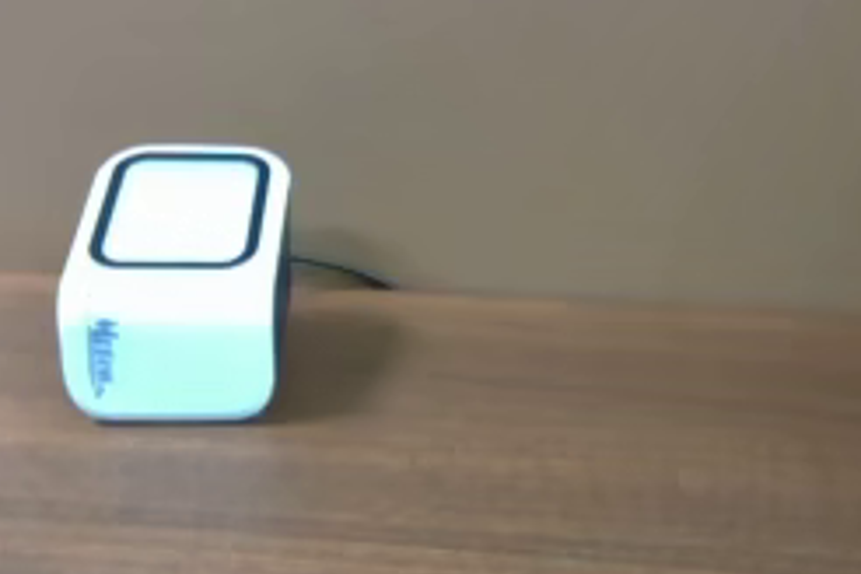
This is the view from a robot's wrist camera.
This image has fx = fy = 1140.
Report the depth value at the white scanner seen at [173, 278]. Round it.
The distance from the camera to the white scanner seen at [173, 278] is 48 cm.
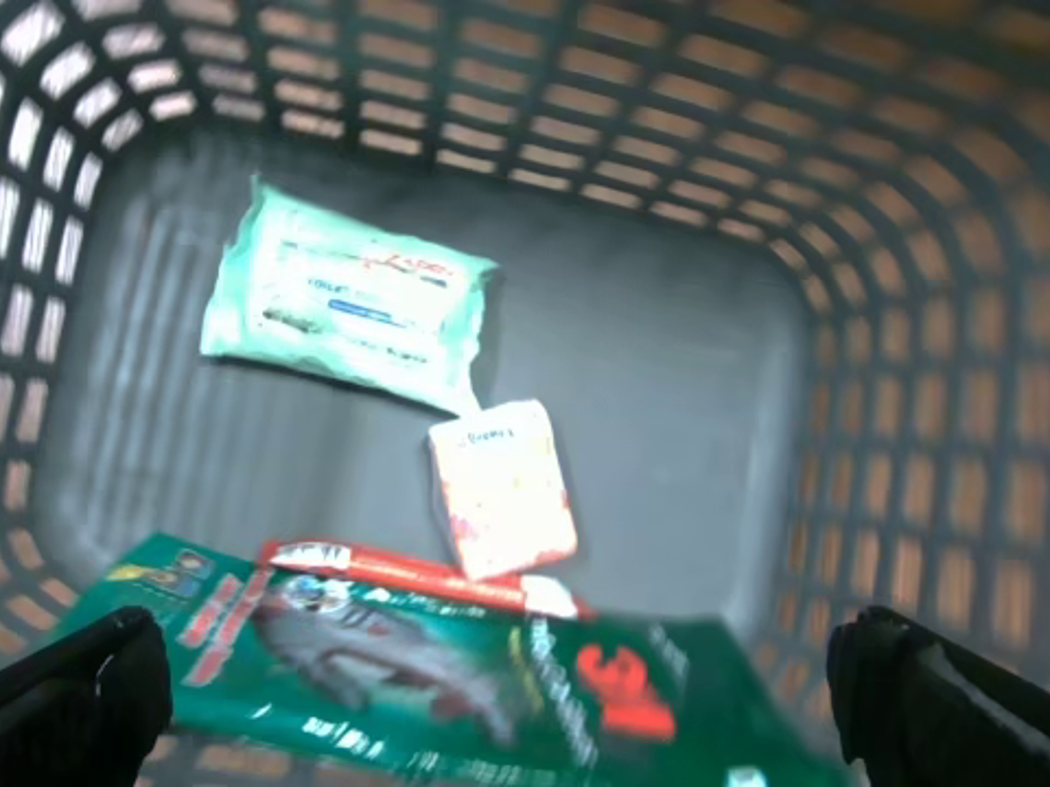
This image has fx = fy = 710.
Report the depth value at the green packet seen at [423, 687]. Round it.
The distance from the camera to the green packet seen at [423, 687] is 25 cm.
